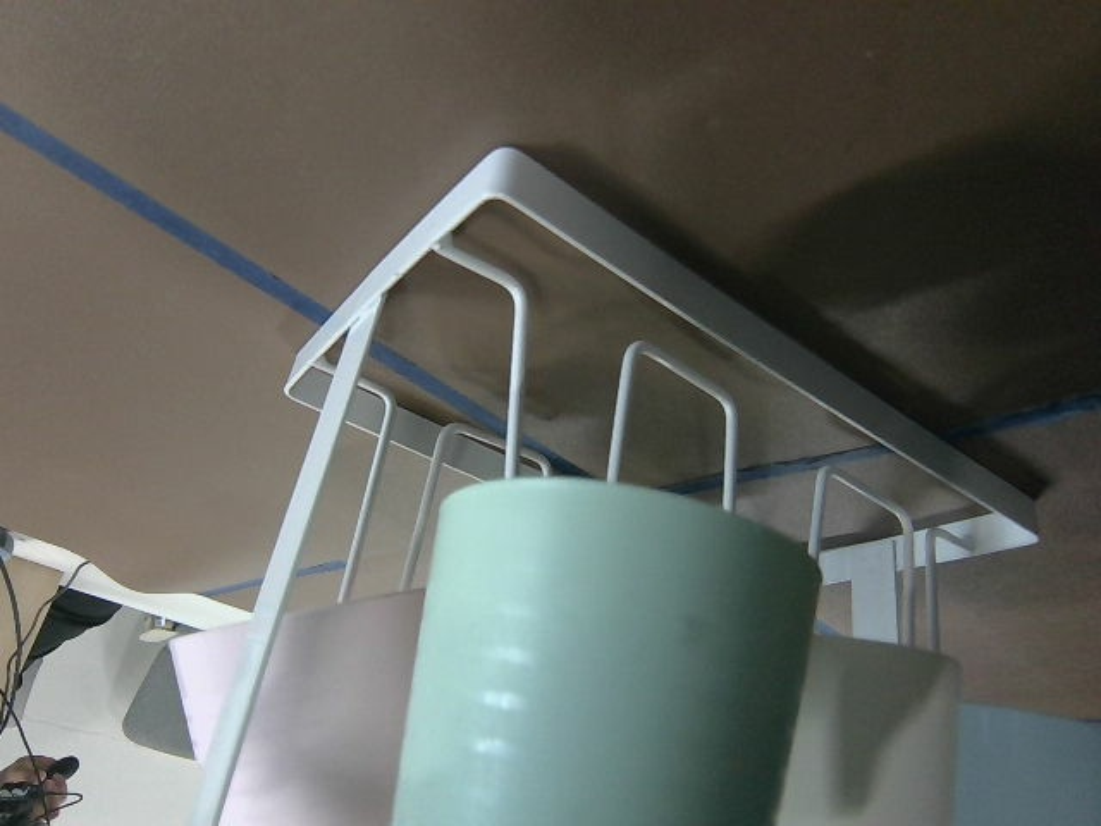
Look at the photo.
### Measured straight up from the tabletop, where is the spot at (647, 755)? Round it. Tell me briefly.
Relative to the tabletop, the height of the spot at (647, 755) is 12 cm.

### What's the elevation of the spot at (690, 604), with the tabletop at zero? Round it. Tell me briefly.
Relative to the tabletop, the height of the spot at (690, 604) is 10 cm.

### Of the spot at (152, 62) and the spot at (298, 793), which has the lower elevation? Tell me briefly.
Of the spot at (152, 62) and the spot at (298, 793), the spot at (152, 62) is lower.

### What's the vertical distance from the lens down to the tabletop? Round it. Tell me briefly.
The lens's height over the tabletop is 14 cm.

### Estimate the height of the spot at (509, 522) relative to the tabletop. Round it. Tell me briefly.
Relative to the tabletop, the height of the spot at (509, 522) is 9 cm.

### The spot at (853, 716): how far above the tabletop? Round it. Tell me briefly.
Measured up from the tabletop, the spot at (853, 716) is at 10 cm.

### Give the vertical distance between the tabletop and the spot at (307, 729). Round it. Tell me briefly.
The spot at (307, 729) is 11 cm above the tabletop.

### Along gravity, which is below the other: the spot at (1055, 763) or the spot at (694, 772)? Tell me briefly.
Of the spot at (1055, 763) and the spot at (694, 772), the spot at (1055, 763) is lower.

